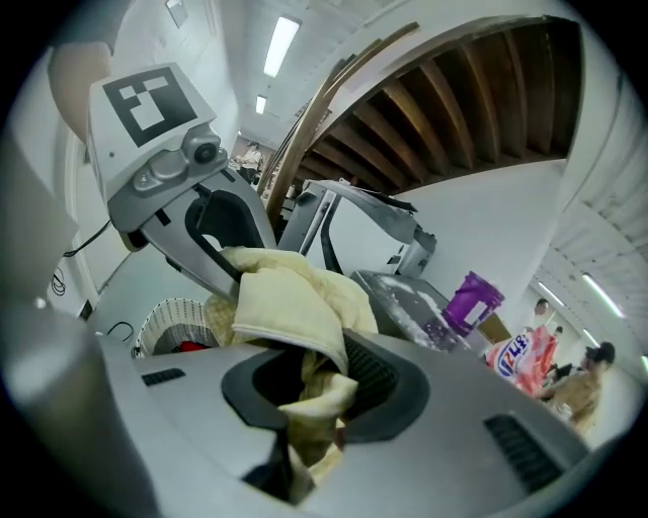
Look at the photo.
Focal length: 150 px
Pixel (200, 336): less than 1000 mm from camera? yep
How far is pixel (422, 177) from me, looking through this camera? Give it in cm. 142.3
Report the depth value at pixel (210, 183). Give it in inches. 3.8
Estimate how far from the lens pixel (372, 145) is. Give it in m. 1.230
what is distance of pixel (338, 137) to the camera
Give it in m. 1.091
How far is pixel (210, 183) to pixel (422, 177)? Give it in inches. 75.9
